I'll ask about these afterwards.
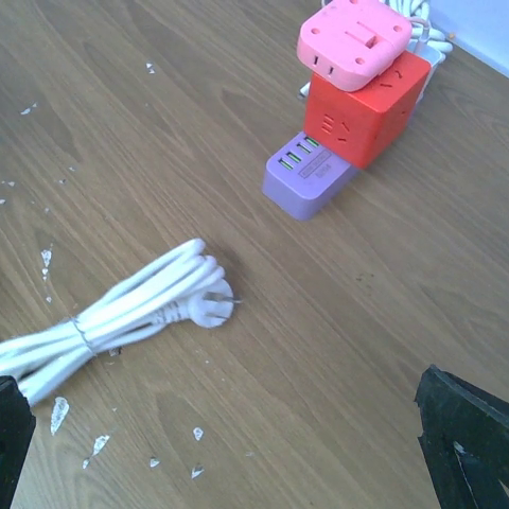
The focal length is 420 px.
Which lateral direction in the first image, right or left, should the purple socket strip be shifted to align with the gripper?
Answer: left
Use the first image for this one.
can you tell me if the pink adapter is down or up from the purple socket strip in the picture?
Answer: up
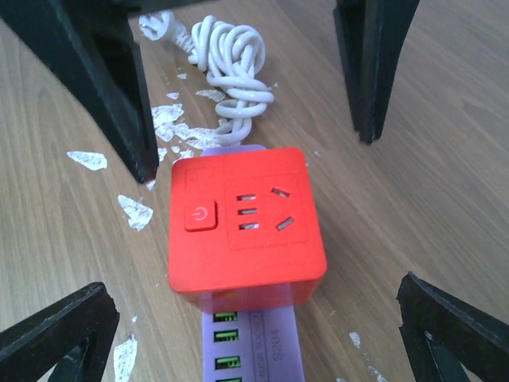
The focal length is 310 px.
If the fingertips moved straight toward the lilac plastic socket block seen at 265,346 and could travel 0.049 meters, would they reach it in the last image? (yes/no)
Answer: no
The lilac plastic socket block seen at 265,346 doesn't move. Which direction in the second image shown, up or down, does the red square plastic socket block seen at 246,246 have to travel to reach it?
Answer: down
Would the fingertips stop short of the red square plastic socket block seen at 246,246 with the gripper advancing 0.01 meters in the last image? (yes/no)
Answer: yes
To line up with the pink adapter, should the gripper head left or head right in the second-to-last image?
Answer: right
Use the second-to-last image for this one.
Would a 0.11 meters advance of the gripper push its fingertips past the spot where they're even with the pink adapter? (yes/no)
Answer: no
